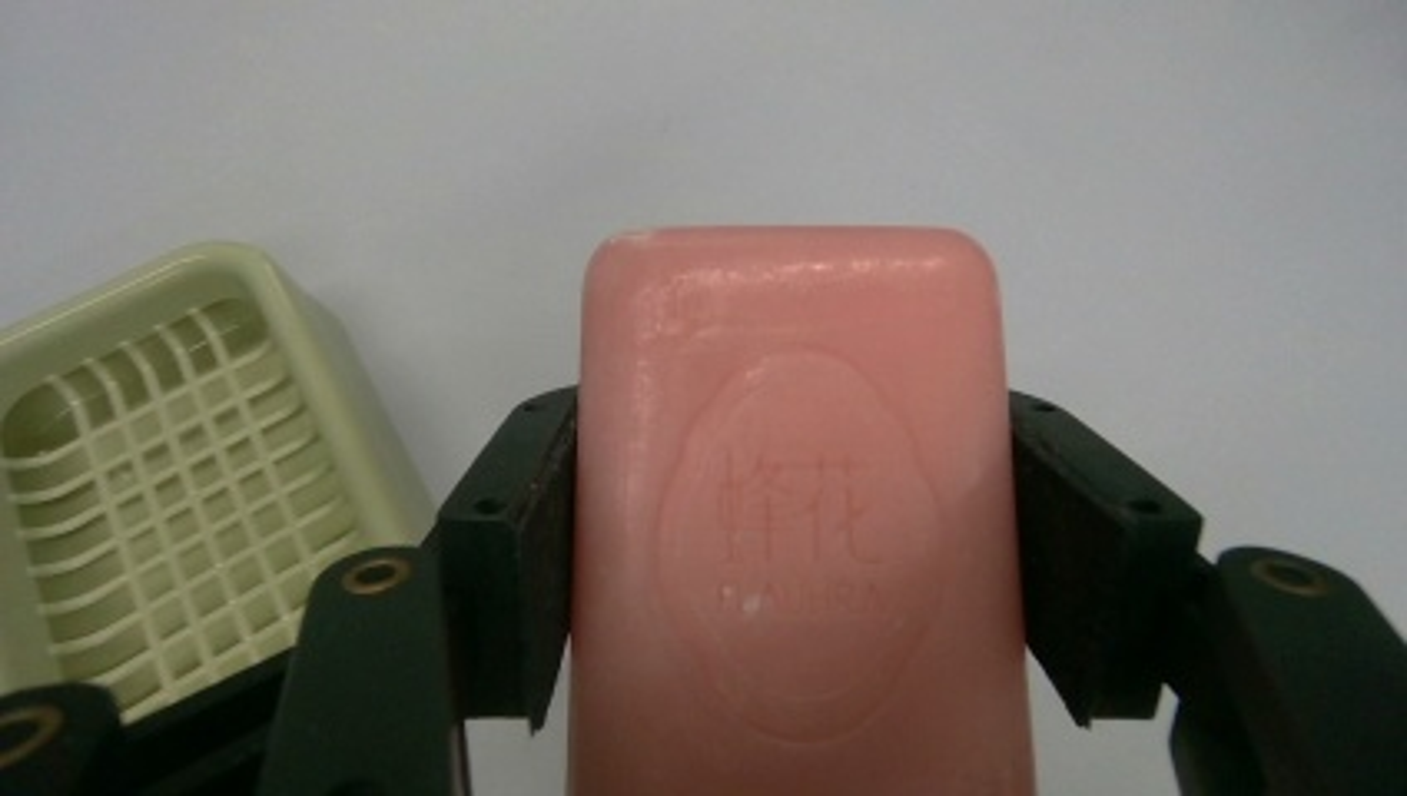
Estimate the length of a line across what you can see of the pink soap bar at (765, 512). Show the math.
Physical size ~ 4.9 cm
Edge pixels: (579, 512), (1013, 512)
Apparent size = 1013 - 579 = 434 px
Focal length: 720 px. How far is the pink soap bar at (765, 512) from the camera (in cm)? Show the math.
Distance = focal length * physical size / apparent size = 720 * 4.9 / 434 = 8.1 cm
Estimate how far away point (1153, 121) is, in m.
0.234
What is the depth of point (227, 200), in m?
0.223
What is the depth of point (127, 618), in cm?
15.8
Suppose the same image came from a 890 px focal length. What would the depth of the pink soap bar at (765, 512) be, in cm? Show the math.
Distance = focal length * physical size / apparent size = 890 * 4.9 / 434 = 10.0 cm
